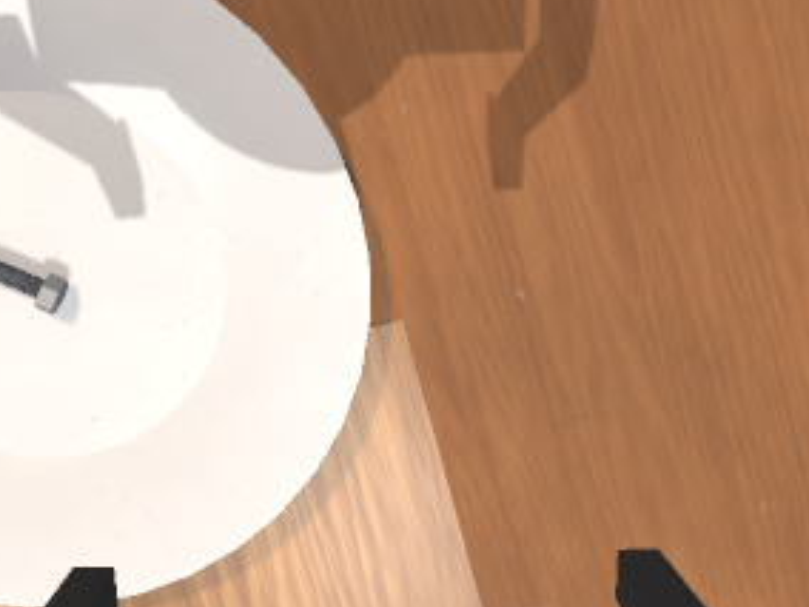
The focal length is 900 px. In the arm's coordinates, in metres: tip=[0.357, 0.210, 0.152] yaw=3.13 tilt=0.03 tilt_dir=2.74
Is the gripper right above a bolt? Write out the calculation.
Bolt: pixel (18, 280)
Spot straight below the gripper: (353, 386)
Error right in the image ≈ -0.087 m
Error up in the image ≈ 0.037 m
Image right, in the arm's axes = (cos(yaw), sin(yaw)) = (cos(3.13), sin(3.13)) = (-1.000, 0.012)
Image up, in the arm's axes = (-sin(yaw), cos(yaw)) = (-0.012, -1.000)
Move = error right × image right + error up × image up = -0.087 × (-1.000, 0.012) + 0.037 × (-0.012, -1.000) = (0.087, -0.038) m
New position = tip + move = (0.357, 0.210) + (0.087, -0.038) = (0.444, 0.172) m
Length of the move = √(0.087² + (-0.038)²) = 0.095 m
Lined up (within 0.02 m)? 0.095 ≥ 0.02, so no
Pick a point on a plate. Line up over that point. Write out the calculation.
Plate: pixel (32, 169)
Spot straight below the gripper: (353, 386)
Error right in the image ≈ -0.083 m
Error up in the image ≈ 0.066 m
Image right, in the arm's axes = (cos(yaw), sin(yaw)) = (cos(3.13), sin(3.13)) = (-1.000, 0.012)
Image up, in the arm's axes = (-sin(yaw), cos(yaw)) = (-0.012, -1.000)
Move = error right × image right + error up × image up = -0.083 × (-1.000, 0.012) + 0.066 × (-0.012, -1.000) = (0.082, -0.067) m
New position = tip + move = (0.357, 0.210) + (0.082, -0.067) = (0.439, 0.143) m
Length of the move = √(0.082² + (-0.067)²) = 0.106 m
Already lined up (within 0.02 m)? 0.106 ≥ 0.02, so no
